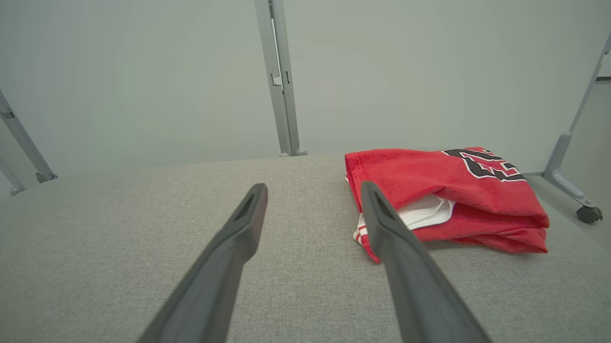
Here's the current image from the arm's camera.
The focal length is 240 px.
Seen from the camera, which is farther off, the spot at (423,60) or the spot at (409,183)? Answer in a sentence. Comparing how far the spot at (423,60) and the spot at (409,183) are from the camera, the farther is the spot at (423,60).
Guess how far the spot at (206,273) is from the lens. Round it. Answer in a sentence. Measured from the camera, the spot at (206,273) is 0.07 m away.
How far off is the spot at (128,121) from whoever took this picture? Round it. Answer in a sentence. From the viewpoint of this photo, the spot at (128,121) is 0.76 m away.
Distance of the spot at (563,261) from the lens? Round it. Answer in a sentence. Relative to the camera, the spot at (563,261) sits at a depth of 0.23 m.
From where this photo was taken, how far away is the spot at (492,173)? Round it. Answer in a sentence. The spot at (492,173) sits 0.27 m from the camera.
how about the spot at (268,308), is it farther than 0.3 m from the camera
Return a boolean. False
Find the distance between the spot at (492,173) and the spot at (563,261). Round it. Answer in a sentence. A string stretched from the spot at (492,173) to the spot at (563,261) would measure 0.11 m.
